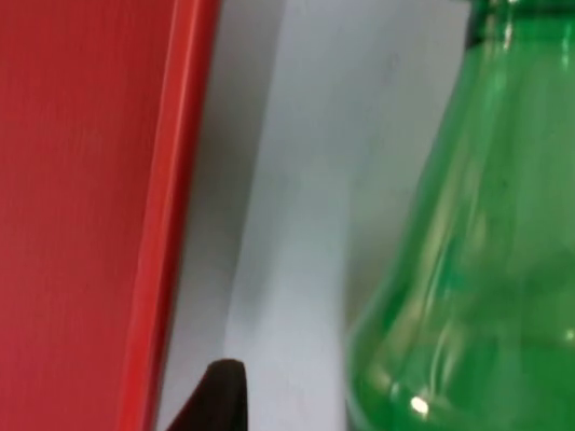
is the surface at [440, 251] further away than 4 in from cam
Options: Yes | No
Answer:
Yes
is the surface at [126, 223] further away than 2.8 in from cam
Options: Yes | No
Answer:
Yes
is the surface at [409, 100] further away than 8.9 in from cam
Options: Yes | No
Answer:
No
is the surface at [51, 279] further away than 3 in from cam
Options: Yes | No
Answer:
Yes
is the surface at [81, 263] further away than 10 in from cam
Options: Yes | No
Answer:
No
is the surface at [371, 228] further away than 3.1 in from cam
Options: No | Yes
Answer:
Yes
what is distance between the surface at [81, 263] and the surface at [112, 190]
Answer:
0.8 in
